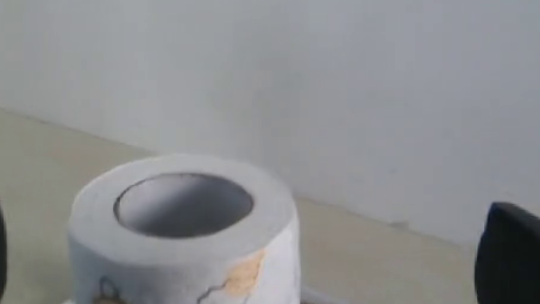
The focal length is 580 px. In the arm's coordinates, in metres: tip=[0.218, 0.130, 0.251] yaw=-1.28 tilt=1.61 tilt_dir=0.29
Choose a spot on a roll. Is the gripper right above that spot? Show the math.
Roll: at (184, 242)
Going straight down, the gripper lands: below the image
Gap right in the image ≈ -0.019 m
Gap up in the image ≈ 0.055 m
Image right, in the arm's axes = (cos(yaw), sin(yaw)) = (cos(-1.28), sin(-1.28)) = (0.287, -0.958)
Image up, in the arm's axes = (-sin(yaw), cos(yaw)) = (0.958, 0.287)
Move = gap right * image right + gap up * image up = -0.019 * (0.287, -0.958) + 0.055 * (0.958, 0.287) = (0.047, 0.034) m
Target = tip + move = (0.218, 0.130) + (0.047, 0.034) = (0.265, 0.164) m
Length of the move = sqrt(0.047^2 + 0.034^2) = 0.058 m
Lined up (within 0.02 m)? 0.058 >= 0.02, so no
